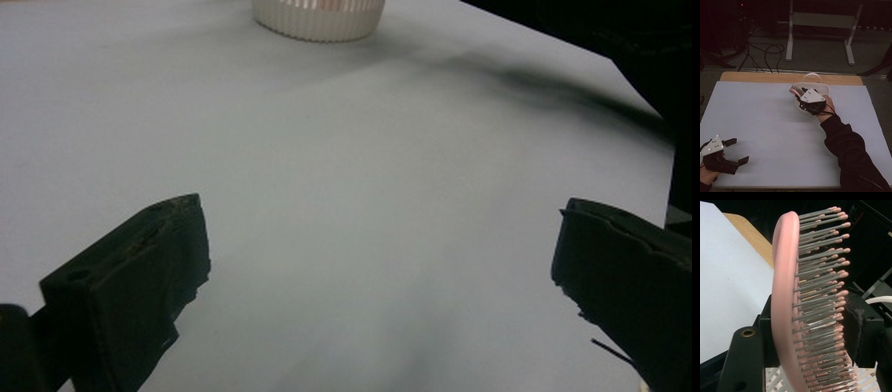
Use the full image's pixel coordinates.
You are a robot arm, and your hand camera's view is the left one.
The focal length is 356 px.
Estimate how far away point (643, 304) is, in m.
0.07
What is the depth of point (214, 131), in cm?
22.5
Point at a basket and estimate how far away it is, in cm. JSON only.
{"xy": [319, 18], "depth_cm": 33.7}
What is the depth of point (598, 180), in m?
0.27
